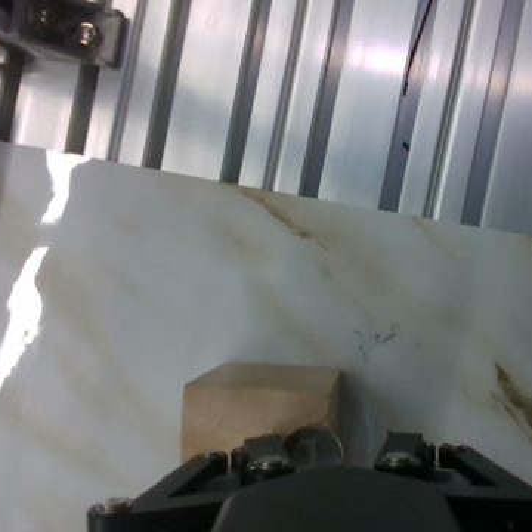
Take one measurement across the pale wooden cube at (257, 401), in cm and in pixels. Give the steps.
True size ≈ 6.5 cm
Edges: (182, 417), (338, 384)
Size in pixels = √((338 - 182)² + (417 - 384)²) = 159 px
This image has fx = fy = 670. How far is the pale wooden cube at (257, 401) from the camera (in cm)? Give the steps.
Distance from the camera = focal length × true size / size in pixels = 670 × 6.5 / 159 = 27.4 cm
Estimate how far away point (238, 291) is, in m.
0.33
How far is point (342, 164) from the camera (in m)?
0.33
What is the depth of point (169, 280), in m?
0.33
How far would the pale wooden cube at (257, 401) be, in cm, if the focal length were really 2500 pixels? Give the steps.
Distance from the camera = focal length × true size / size in pixels = 2500 × 6.5 / 159 = 102.2 cm
